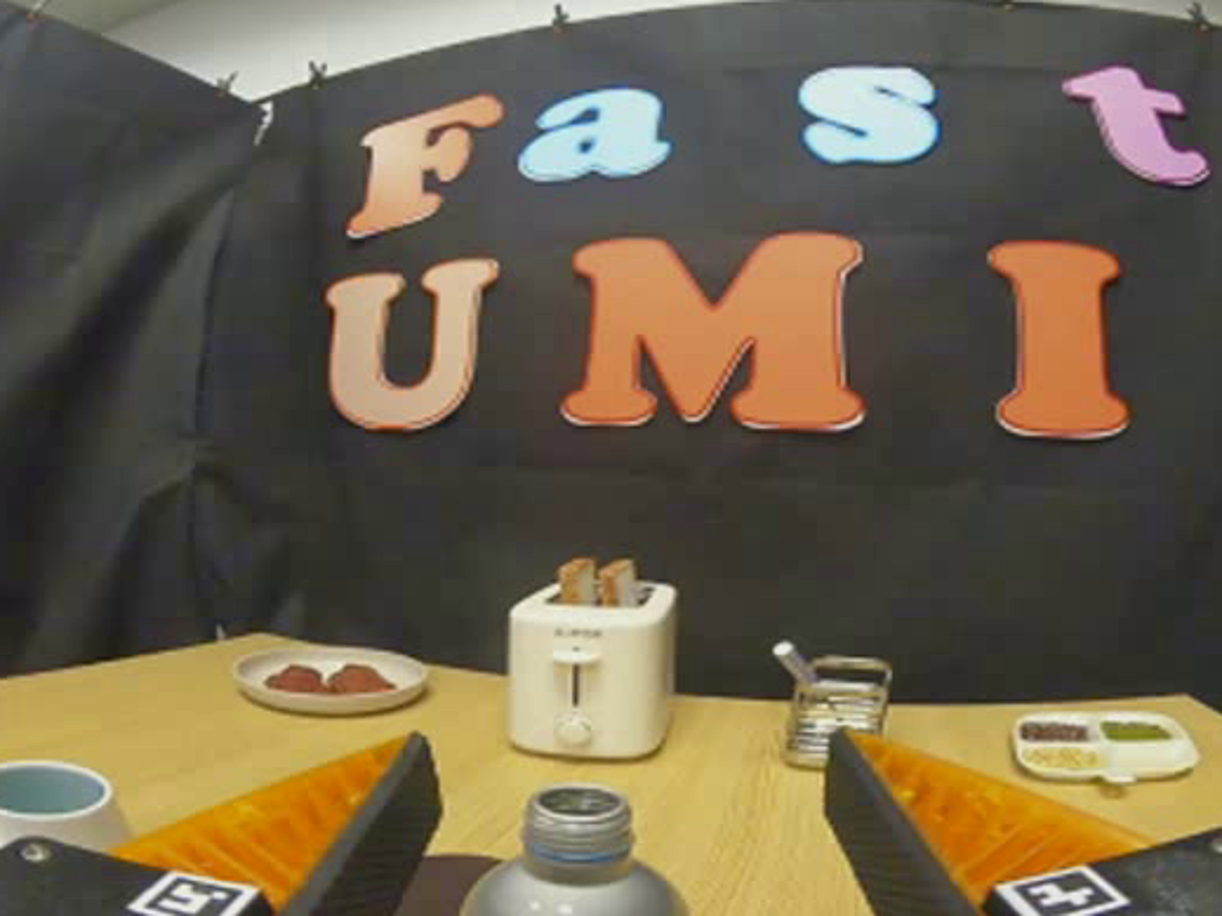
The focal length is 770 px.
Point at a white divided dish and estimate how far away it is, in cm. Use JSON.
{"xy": [1105, 747], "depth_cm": 53.0}
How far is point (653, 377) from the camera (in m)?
0.930
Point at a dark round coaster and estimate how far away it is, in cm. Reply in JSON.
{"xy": [443, 893], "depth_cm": 37.2}
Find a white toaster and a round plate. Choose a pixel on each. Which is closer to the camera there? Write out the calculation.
White toaster: pixel (592, 667), depth ~ 59.6 cm
Round plate: pixel (333, 679), depth ~ 81.4 cm
Comparison: 59.6 < 81.4
Closer: white toaster
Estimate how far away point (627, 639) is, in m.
0.595
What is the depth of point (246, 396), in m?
1.127
